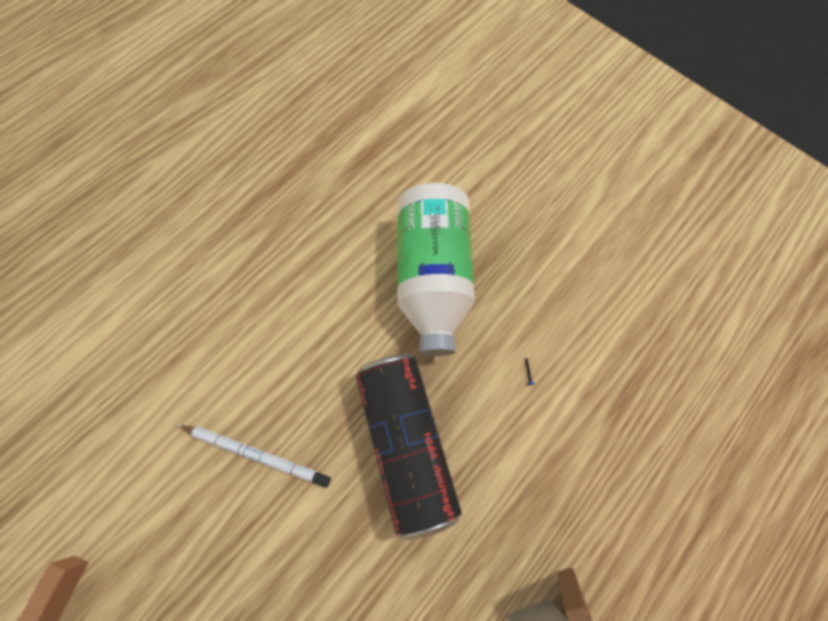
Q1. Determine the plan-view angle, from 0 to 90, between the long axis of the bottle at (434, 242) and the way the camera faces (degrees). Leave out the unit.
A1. 5

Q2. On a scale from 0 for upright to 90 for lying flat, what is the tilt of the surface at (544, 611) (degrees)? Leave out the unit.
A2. 0

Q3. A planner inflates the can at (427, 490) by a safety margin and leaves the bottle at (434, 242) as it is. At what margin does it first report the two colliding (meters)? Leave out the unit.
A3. 0.005

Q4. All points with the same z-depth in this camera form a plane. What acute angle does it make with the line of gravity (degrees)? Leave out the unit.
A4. 73

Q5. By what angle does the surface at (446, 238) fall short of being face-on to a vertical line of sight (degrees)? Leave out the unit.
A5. 15

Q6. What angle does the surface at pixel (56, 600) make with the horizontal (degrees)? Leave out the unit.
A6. 89

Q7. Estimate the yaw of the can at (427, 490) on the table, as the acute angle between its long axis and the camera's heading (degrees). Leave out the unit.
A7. 20

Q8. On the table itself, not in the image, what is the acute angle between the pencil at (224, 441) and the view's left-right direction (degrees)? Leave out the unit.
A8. 19

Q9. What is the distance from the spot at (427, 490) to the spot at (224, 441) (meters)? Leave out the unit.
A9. 0.177

